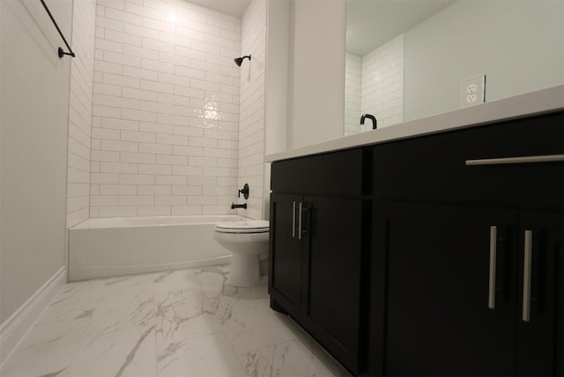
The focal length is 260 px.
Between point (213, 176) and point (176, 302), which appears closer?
point (176, 302)

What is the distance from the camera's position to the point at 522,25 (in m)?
1.86

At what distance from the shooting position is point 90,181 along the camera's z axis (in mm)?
2488

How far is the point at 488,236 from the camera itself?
548 millimetres

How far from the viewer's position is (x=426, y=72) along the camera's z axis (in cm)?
255

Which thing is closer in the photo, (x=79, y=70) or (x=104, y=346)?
(x=104, y=346)

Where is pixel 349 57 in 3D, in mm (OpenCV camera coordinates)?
(777, -1504, 3004)

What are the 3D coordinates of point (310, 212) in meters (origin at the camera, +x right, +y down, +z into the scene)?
(0.13, 0.11, 1.16)

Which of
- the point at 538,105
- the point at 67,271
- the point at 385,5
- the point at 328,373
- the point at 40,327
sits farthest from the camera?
the point at 385,5

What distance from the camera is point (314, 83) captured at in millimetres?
2252

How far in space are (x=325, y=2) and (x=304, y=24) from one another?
9.8 inches

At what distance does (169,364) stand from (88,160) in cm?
217

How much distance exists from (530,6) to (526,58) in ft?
1.15

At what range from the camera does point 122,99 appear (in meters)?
2.62

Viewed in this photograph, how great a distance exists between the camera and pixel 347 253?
0.93 meters

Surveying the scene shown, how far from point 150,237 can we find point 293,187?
1.53m

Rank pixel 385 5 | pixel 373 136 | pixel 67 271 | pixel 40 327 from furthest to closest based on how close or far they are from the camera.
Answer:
pixel 385 5, pixel 67 271, pixel 40 327, pixel 373 136

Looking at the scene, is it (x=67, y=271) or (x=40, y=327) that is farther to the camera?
(x=67, y=271)

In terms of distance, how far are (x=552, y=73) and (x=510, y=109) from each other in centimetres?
183

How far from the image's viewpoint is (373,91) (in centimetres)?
293

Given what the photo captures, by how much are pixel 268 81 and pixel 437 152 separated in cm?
188

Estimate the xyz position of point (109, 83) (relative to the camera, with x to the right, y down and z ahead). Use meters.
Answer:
(-1.70, -1.03, 2.57)

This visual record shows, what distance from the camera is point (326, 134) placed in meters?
2.29
